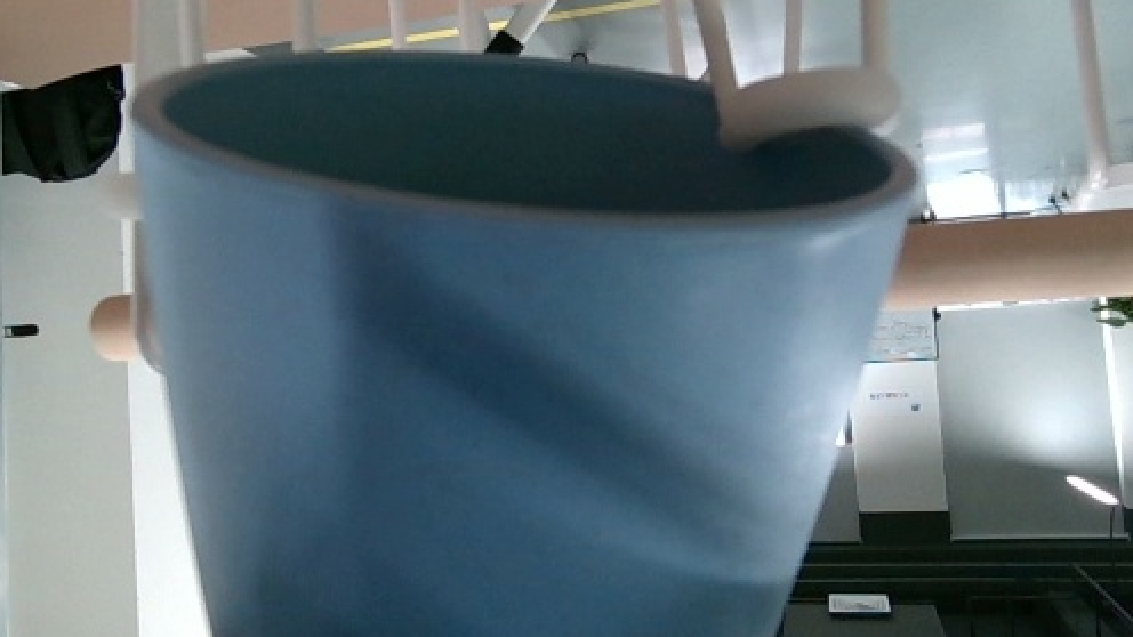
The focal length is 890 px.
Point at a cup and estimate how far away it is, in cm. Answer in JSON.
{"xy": [512, 460], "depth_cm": 7.7}
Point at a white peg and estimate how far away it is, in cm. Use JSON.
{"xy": [809, 108], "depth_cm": 10.5}
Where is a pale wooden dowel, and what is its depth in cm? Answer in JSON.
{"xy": [1109, 259], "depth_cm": 13.0}
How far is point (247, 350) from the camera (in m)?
0.08
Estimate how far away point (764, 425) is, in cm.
8.3
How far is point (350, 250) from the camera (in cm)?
7.0
